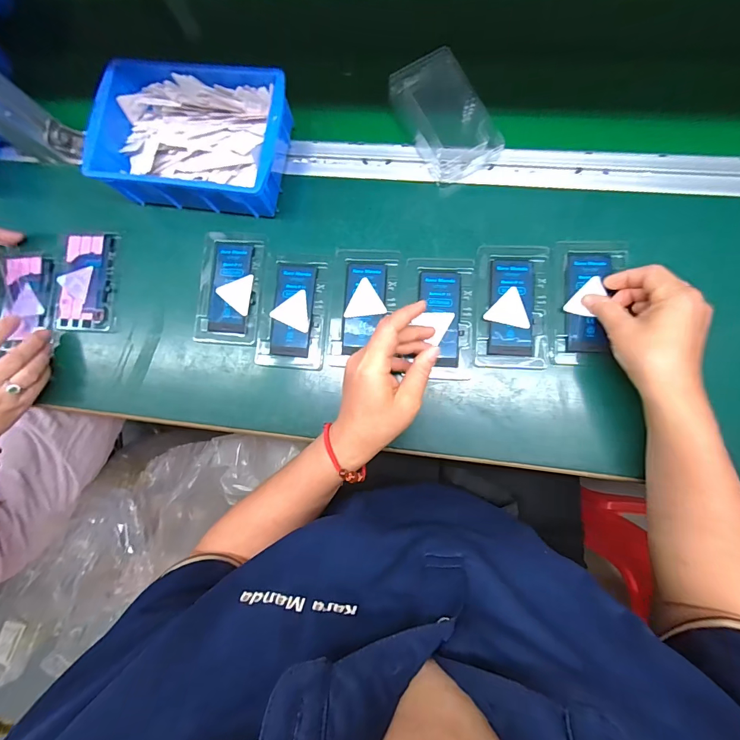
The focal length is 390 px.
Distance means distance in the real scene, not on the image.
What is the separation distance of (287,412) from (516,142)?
1.09 meters

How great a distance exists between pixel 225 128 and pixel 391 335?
0.30m

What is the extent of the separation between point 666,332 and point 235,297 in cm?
41.7

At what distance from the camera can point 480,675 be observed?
0.612 ft

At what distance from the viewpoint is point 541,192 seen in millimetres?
434

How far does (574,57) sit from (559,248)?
89.6cm

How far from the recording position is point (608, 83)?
949 mm

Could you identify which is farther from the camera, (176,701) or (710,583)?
(710,583)

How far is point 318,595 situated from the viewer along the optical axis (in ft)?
0.80

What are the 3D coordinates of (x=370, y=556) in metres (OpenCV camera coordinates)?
(0.000, 0.134, 0.278)

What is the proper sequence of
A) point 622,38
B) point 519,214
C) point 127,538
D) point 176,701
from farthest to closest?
point 622,38 > point 127,538 > point 519,214 > point 176,701

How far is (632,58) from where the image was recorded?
89.7 centimetres

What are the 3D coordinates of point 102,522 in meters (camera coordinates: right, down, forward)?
(-0.468, 0.266, 0.677)

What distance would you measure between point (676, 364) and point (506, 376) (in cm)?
13.9

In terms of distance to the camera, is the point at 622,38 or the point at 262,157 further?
the point at 622,38

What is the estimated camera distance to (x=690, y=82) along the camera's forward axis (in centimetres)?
85.5

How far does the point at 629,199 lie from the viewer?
16.65 inches

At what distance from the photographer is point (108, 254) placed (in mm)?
455

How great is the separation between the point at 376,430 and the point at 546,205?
0.31 metres

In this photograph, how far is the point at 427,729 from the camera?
7.15 inches

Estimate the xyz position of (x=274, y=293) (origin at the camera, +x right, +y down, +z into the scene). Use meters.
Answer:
(-0.106, -0.085, 0.430)

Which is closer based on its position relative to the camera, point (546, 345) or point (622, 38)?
point (546, 345)

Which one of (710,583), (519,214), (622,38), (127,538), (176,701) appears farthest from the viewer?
(622,38)
